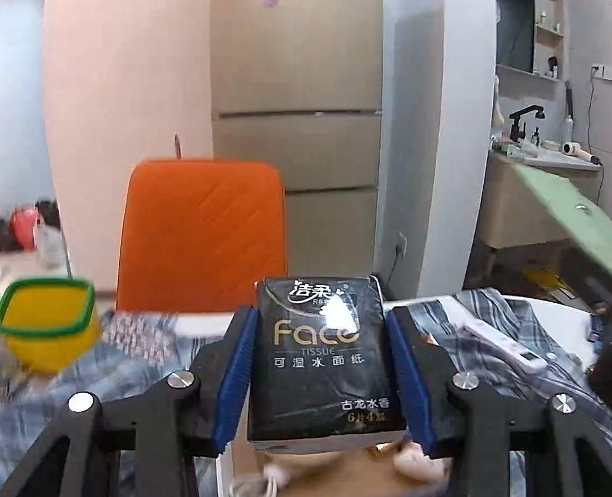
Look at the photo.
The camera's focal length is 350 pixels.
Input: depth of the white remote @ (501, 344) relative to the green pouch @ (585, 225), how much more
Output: 0.26 m.
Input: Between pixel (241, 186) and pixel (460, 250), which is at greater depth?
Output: Pixel (460, 250).
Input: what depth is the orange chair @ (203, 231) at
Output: 0.64 m.
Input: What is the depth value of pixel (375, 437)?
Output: 0.09 m.
